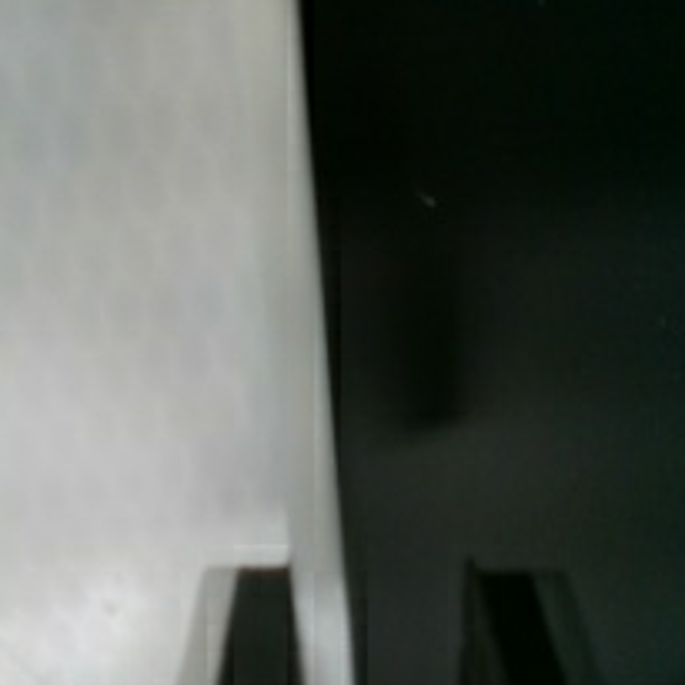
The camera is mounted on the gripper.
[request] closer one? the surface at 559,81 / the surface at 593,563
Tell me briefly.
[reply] The surface at 559,81.
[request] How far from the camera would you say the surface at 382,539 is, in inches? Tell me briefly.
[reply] Roughly 4.3 inches.
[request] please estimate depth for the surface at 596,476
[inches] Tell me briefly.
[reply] Somewhere near 4.3 inches.
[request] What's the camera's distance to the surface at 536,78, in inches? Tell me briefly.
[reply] Somewhere near 3.6 inches.
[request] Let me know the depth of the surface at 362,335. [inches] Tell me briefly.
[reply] It's 3.9 inches away.
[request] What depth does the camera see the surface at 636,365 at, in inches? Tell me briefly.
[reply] 4.1 inches from the camera.
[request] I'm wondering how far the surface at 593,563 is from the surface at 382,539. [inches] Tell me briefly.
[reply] The distance is about 1.8 inches.
